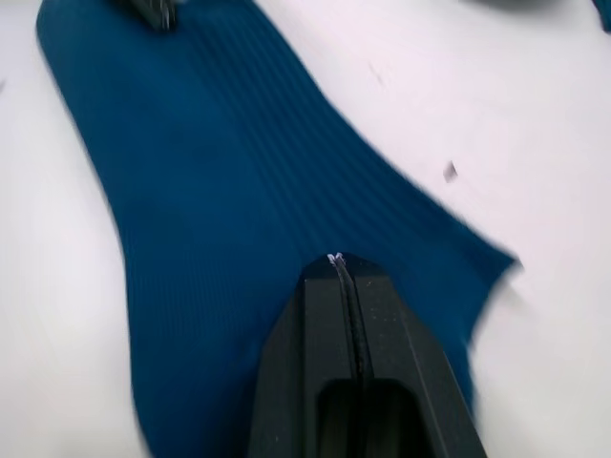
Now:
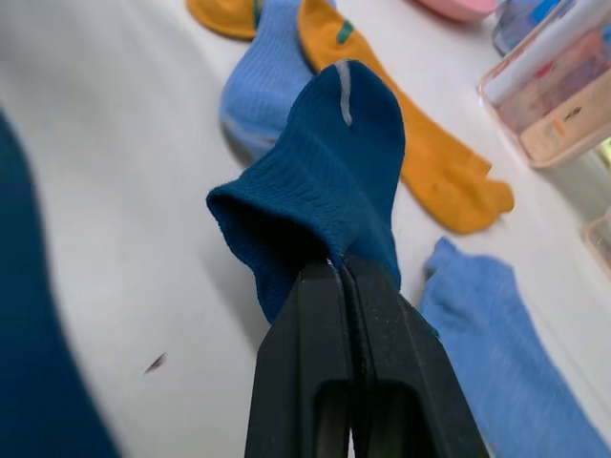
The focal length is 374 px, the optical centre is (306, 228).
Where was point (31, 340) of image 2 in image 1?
[333, 138]
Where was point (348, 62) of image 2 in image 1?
out of view
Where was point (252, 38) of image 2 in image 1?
out of view
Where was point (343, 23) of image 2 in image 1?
out of view
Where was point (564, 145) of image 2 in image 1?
out of view
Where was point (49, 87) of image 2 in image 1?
out of view
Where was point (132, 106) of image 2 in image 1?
out of view
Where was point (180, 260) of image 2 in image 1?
[432, 66]
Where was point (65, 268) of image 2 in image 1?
[332, 82]
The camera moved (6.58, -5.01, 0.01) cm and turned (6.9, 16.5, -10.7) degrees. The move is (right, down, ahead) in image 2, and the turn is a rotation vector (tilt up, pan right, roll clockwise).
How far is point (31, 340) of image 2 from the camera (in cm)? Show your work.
In image 1: (333, 138)
Lens distortion: small
Without the rotation = (333, 138) rotated by (-6.9, -16.5, 10.7) degrees = (237, 180)
Shift in x = 237 - 31 = 206 px
Pixels from centre = 237 - 306 = -69 px
Depth = (focal length × move right - pixels from centre × move ahead) / shift = (374 × 6.58 - (-69) × 0.01) / 206 = (2460.92 - (-0.69)) / 206 = 2461.61 / 206 = 11.9 cm
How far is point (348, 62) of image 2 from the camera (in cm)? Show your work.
In image 1: out of view, so can't triangulate
Depth by eye ≈ 22.6 cm
